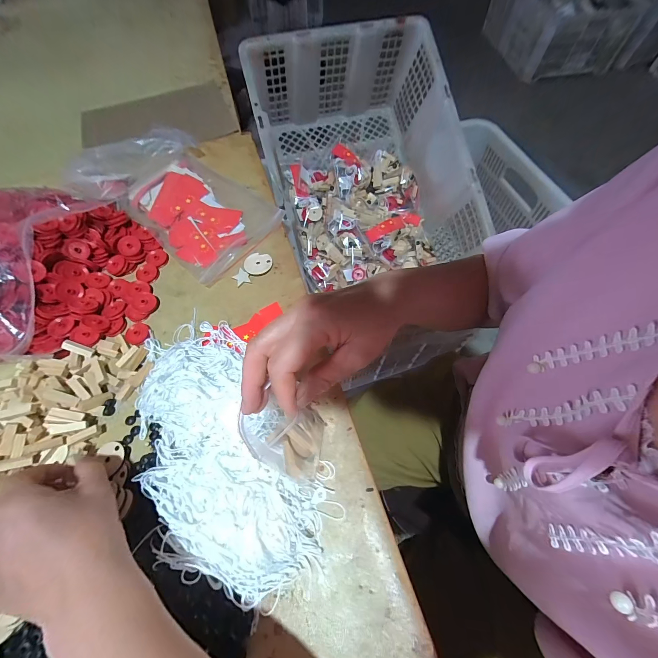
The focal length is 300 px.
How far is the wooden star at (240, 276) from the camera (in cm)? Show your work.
Endpoints: (239, 268), (249, 283)
Physical size ~ 2.5 cm
Apparent size = sqrt((249 - 239)**2 + (283 - 268)**2) = 18 px
Depth = focal length * physical size / apparent size = 300 * 2.5 / 18 = 41.7 cm
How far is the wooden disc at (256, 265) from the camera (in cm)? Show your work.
Endpoints: (243, 264), (273, 264)
Physical size ~ 4.1 cm
Apparent size = 273 - 243 = 30 px
Depth = focal length * physical size / apparent size = 300 * 4.1 / 30 = 41.0 cm
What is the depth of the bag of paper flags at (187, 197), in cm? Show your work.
Endpoints: (88, 148), (243, 256)
Physical size ~ 29.2 cm
Apparent size = sqrt((243 - 88)**2 + (256 - 148)**2) = 189 px
Depth = focal length * physical size / apparent size = 300 * 29.2 / 189 = 46.3 cm
